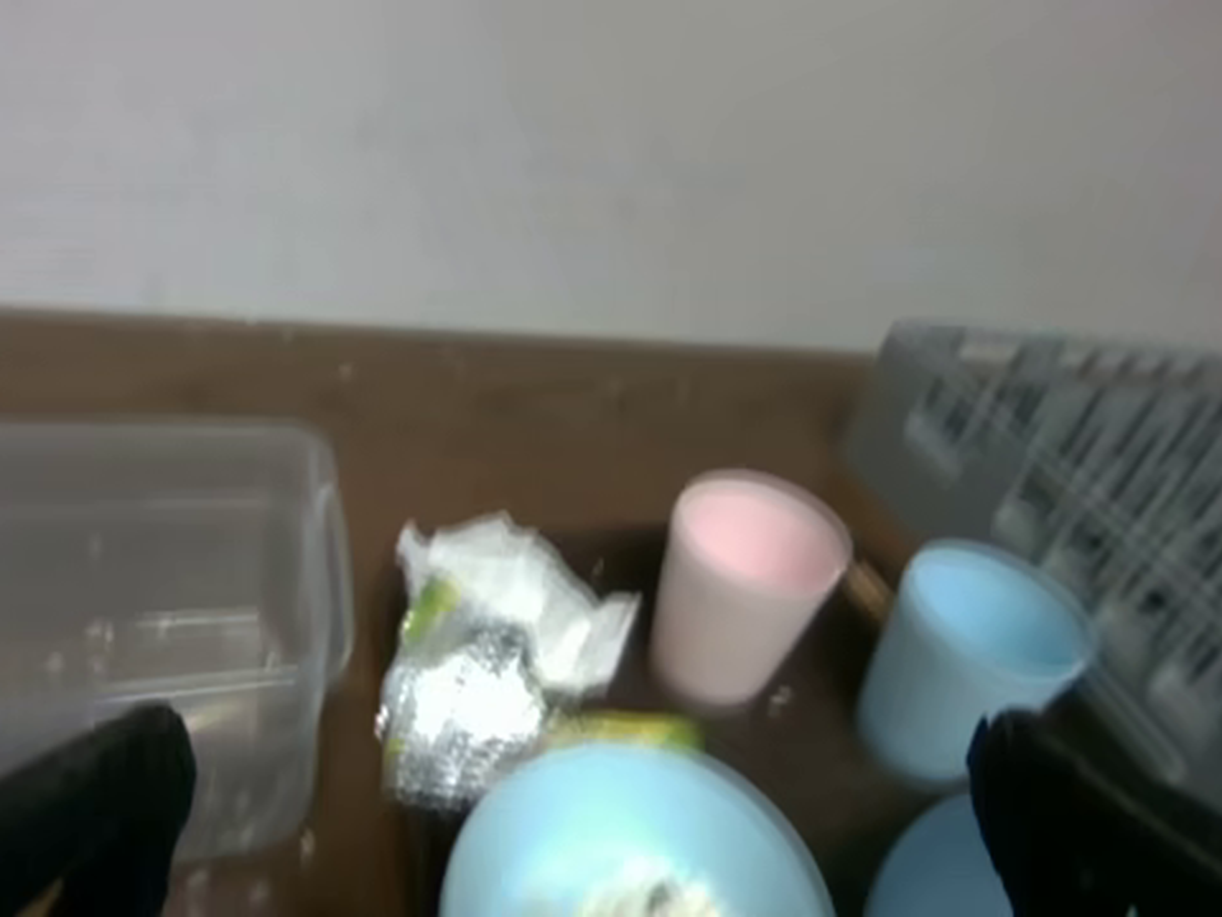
[request] What's the span of the light-blue cup located at (981, 607) along its longest direction, in meters? Round it.
[reply] 0.11 meters
[request] What's the depth to the light-blue cup located at (981, 607), in meters? Round it.
[reply] 0.38 meters
